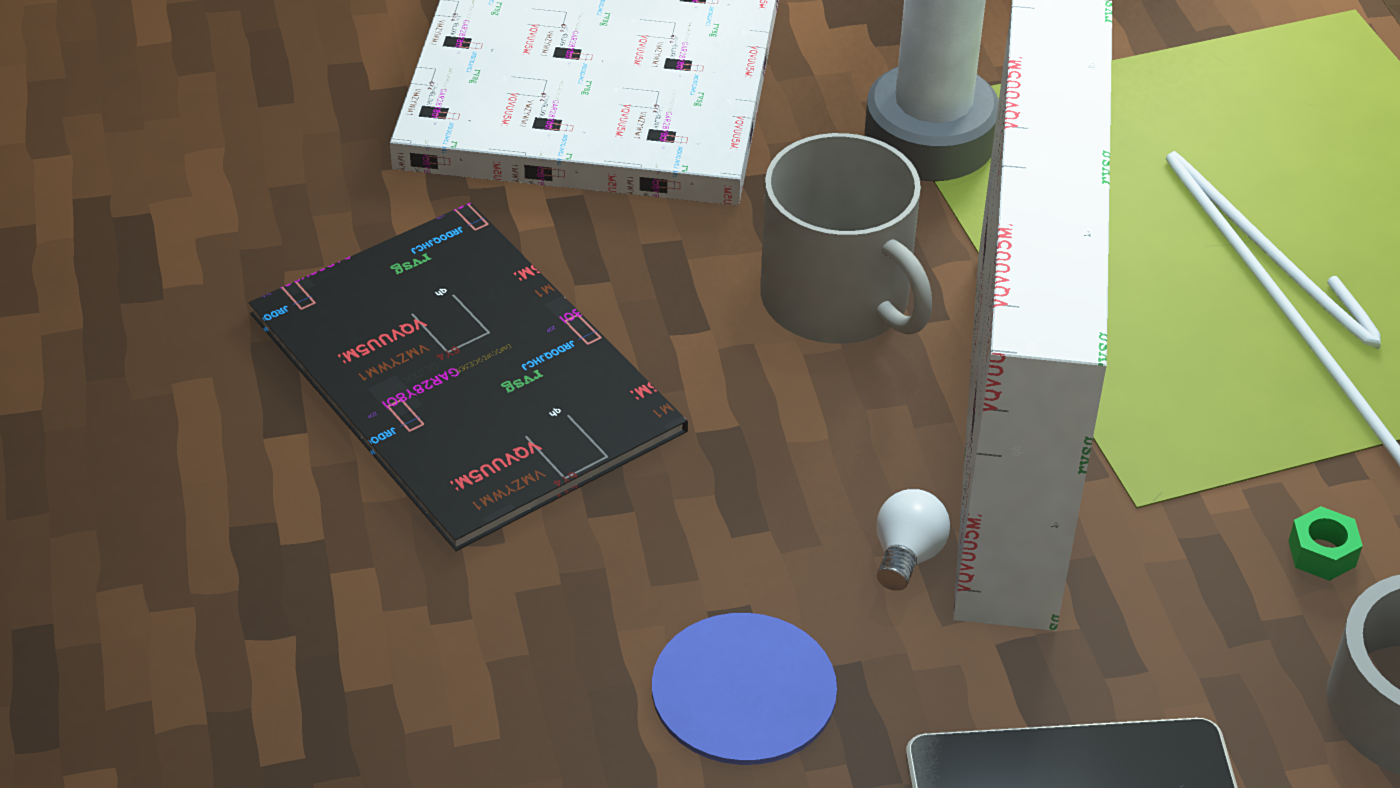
Q: which one closer to camera, the mug located at (835, 265) or the box located at (1037, 315)?
A: box
Q: between the spot at (22, 247) and the spot at (1042, 147) which is further from camera
A: spot at (22, 247)
Q: dist the box located at (1037, 315) to the bulb located at (909, 534)? Report lengths in m. Number only.
A: 0.17
Q: is the bulb located at (909, 534) further away than 3 m from cam
Write 1 for yes and 0 for no.
A: 0
Q: At what distance from the camera does the spot at (50, 343) appear? Report lengths in m. Number only.
A: 1.41
Q: What depth does the camera see the spot at (422, 390) at? Report lengths in m. Number only.
A: 1.38
Q: How far apart, point to point, are the spot at (50, 343) and the mug located at (835, 265)? Report lengths in m. Number only.
A: 0.44
